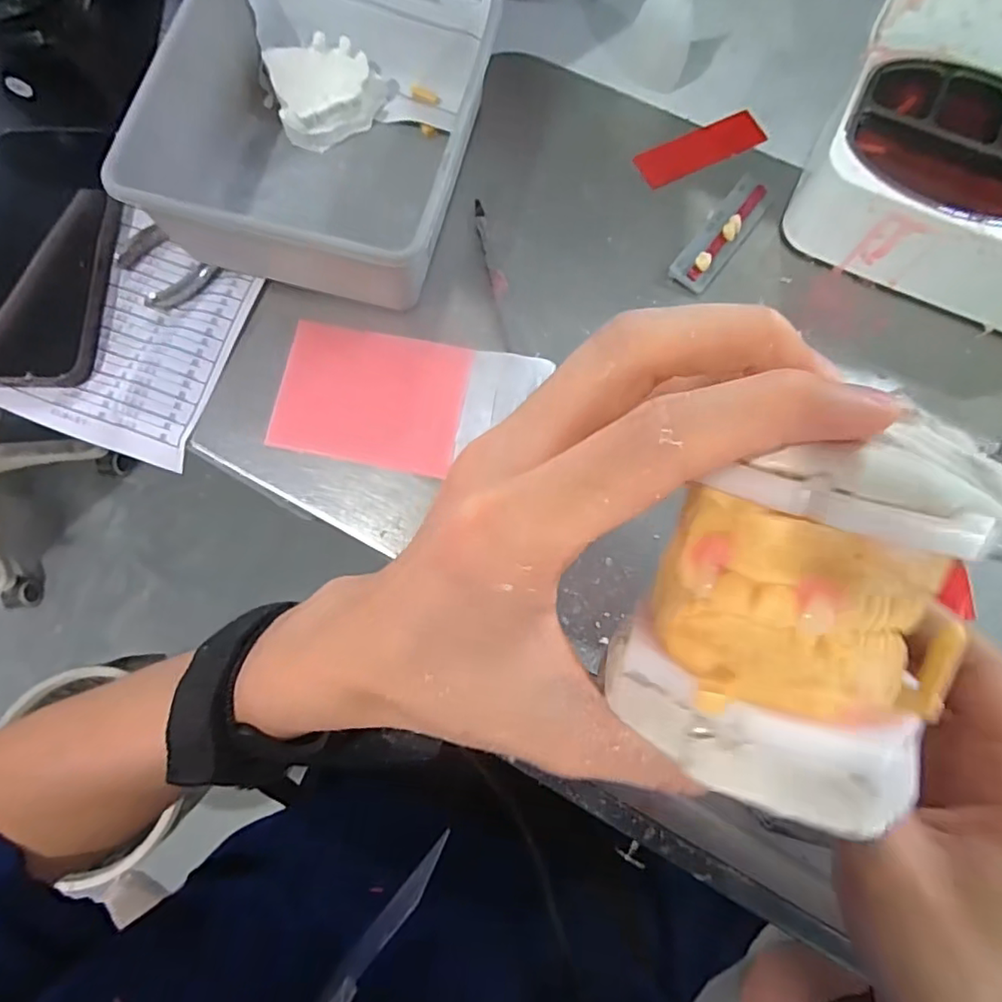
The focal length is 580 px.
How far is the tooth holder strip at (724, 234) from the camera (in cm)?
33.5
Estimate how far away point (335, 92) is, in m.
0.33
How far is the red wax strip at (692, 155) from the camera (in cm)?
35.7
